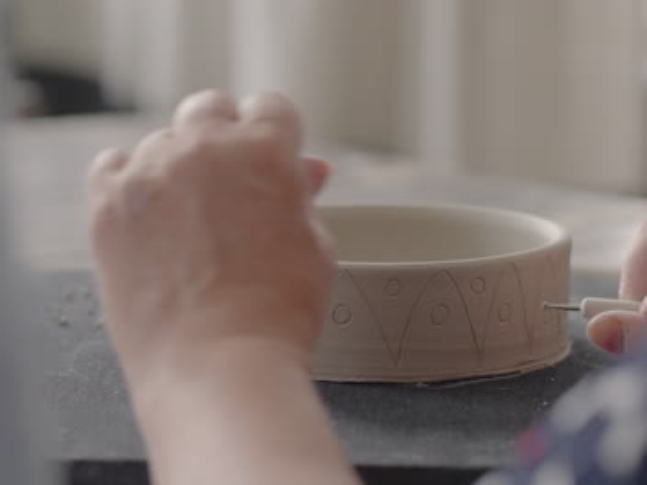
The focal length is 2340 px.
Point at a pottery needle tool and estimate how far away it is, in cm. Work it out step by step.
Position in the image: (596, 305)
Opposite edges: (544, 307), (640, 305)
Size in the image = √((640 - 544)² + (307 - 305)²) = 96 px
True size ≈ 4.5 cm
Depth = focal length × true size / size in the image = 2340 × 4.5 / 96 = 109.7 cm
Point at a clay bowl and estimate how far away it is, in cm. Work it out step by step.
Position in the image: (442, 294)
Opposite edges: (331, 302), (567, 285)
Size in the image = √((567 - 331)² + (302 - 285)²) = 237 px
True size ≈ 11.0 cm
Depth = focal length × true size / size in the image = 2340 × 11.0 / 237 = 108.6 cm
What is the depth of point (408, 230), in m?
1.19
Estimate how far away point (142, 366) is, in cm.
93.0
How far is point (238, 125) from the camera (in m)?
0.98
